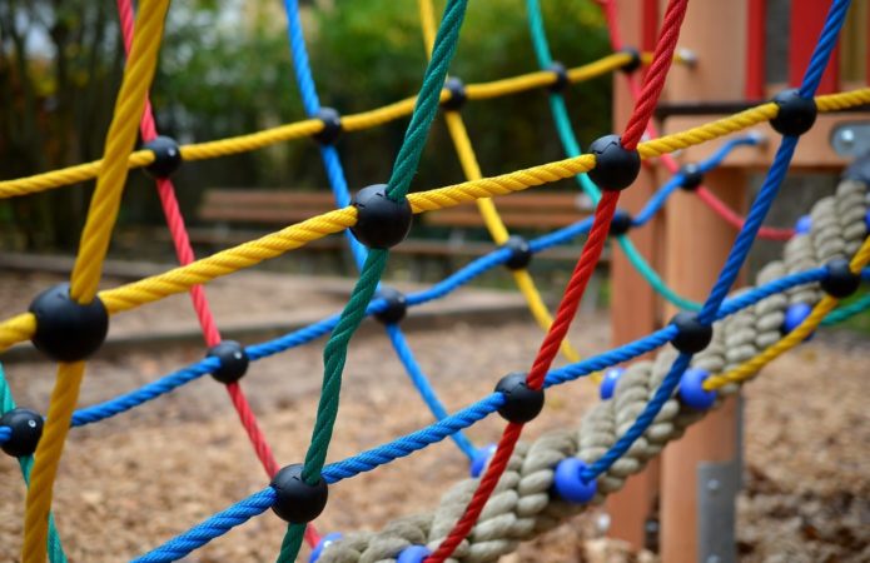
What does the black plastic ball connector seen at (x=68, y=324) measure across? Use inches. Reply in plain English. In reality, the black plastic ball connector seen at (x=68, y=324) is 2.2 inches wide.
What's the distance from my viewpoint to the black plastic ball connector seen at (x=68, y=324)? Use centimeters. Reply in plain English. The black plastic ball connector seen at (x=68, y=324) appears at a camera distance of 102.3 centimeters.
